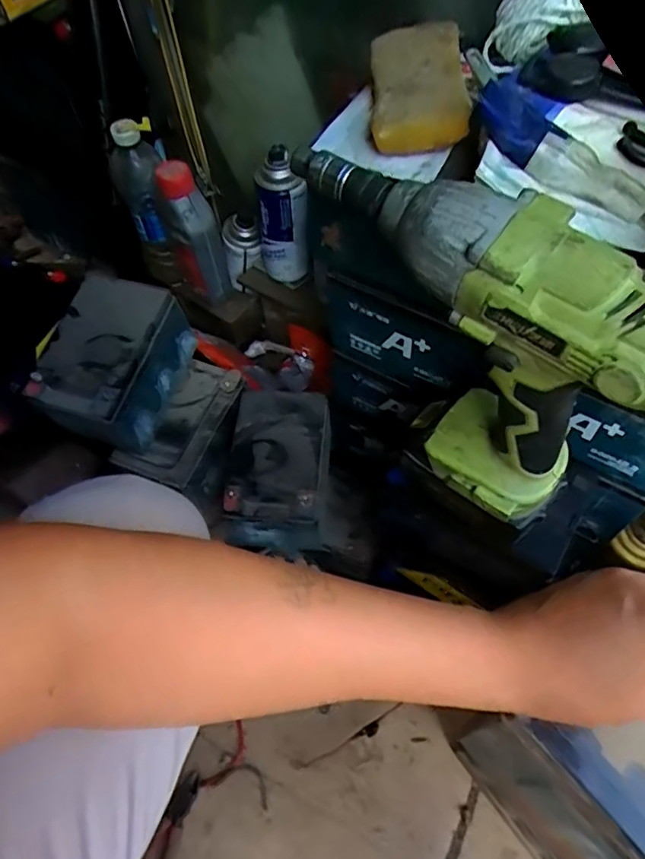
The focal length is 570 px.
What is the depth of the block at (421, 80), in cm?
36.0
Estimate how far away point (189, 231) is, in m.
0.72
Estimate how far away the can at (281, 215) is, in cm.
69.5
